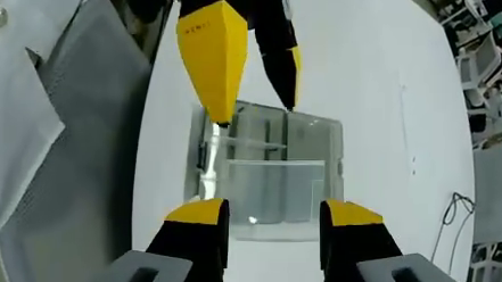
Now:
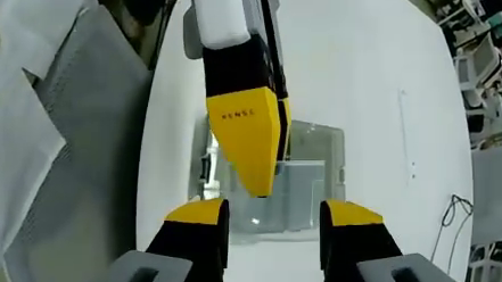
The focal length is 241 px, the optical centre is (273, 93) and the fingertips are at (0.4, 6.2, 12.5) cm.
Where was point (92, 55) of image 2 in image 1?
[94, 40]
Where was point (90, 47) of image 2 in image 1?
[92, 32]
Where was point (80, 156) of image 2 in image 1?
[79, 147]
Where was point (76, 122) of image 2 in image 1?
[77, 111]
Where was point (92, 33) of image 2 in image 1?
[94, 19]
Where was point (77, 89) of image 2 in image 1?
[78, 73]
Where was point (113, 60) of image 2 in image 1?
[114, 47]
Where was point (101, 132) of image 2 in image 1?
[100, 123]
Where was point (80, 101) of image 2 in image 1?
[80, 87]
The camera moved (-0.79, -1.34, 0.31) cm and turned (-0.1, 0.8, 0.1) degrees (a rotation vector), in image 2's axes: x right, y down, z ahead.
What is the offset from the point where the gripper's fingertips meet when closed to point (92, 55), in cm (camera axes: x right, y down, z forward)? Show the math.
Match in image 1: (94, 40)
Lens distortion: too large to triangulate
Estimated depth ~ 18.3 cm
Right of the camera ~ -17.5 cm
Down from the camera ~ -3.8 cm
From the fingertips = (right, down, depth) - fingertips = (-17.5, -3.8, 18.3) - (0.4, 6.2, 12.5) = (-17.9, -10.0, 5.8) cm
Between the fingers? no
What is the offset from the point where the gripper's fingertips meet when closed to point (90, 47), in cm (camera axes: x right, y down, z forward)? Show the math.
Match in image 1: (92, 32)
Lens distortion: too large to triangulate
Estimated depth ~ 17.7 cm
Right of the camera ~ -17.4 cm
Down from the camera ~ -4.4 cm
From the fingertips = (right, down, depth) - fingertips = (-17.4, -4.4, 17.7) - (0.4, 6.2, 12.5) = (-17.8, -10.6, 5.2) cm
Between the fingers? no
